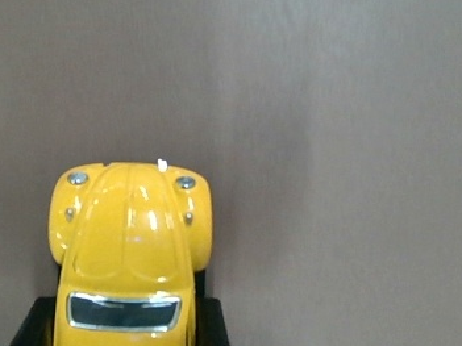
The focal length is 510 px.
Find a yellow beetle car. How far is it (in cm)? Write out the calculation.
Location: (129, 224)
Edges: (56, 307), (195, 308)
Apparent span = sqrt((195 - 56)**2 + (308 - 307)**2) = 139 px
Actual span ~ 3.6 cm
Depth = focal length * actual span / apparent span = 510 * 3.6 / 139 = 13.2 cm
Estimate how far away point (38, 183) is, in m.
0.157
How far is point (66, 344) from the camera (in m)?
0.126
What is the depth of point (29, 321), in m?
0.140
